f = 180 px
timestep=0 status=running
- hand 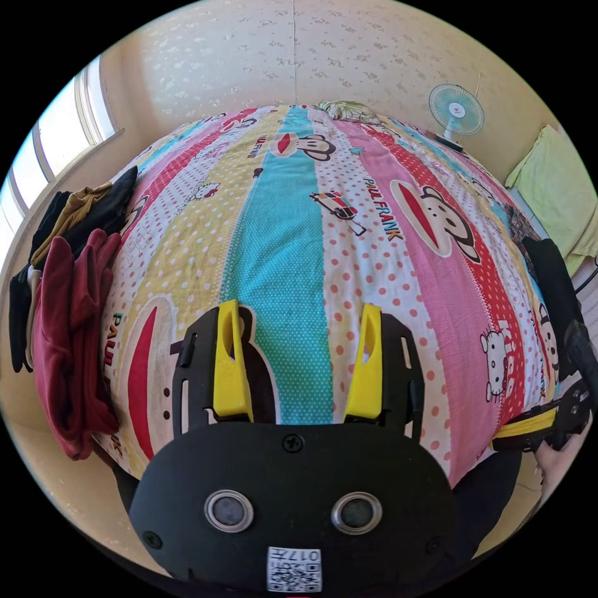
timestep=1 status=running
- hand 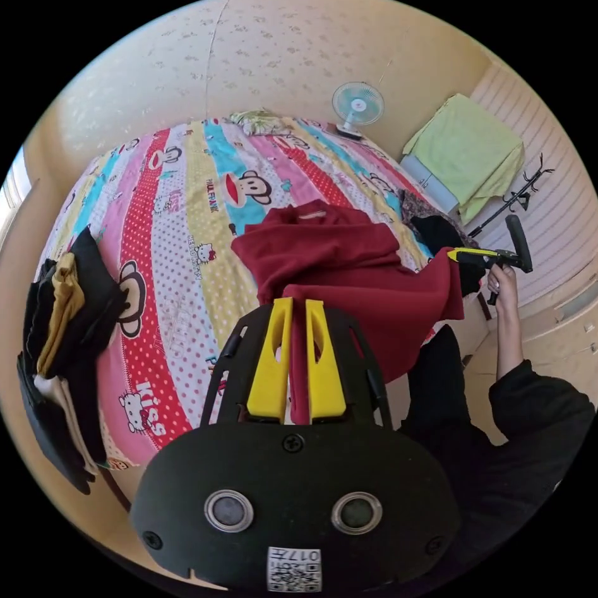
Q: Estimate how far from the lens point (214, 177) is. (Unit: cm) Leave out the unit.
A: 53.0
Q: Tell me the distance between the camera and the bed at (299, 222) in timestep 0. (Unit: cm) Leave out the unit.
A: 22.3
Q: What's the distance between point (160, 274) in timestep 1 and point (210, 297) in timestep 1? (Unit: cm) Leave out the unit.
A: 15.6
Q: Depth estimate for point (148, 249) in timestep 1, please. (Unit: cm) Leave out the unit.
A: 37.6
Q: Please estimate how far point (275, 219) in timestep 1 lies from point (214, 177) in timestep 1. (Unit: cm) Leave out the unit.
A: 36.4
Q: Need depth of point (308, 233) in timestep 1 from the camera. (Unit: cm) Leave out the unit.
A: 44.1
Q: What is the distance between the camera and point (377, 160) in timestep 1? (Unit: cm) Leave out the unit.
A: 93.4
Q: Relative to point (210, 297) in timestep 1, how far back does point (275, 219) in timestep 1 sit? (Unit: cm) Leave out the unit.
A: 7.5
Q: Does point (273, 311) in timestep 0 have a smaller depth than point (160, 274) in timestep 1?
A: Yes
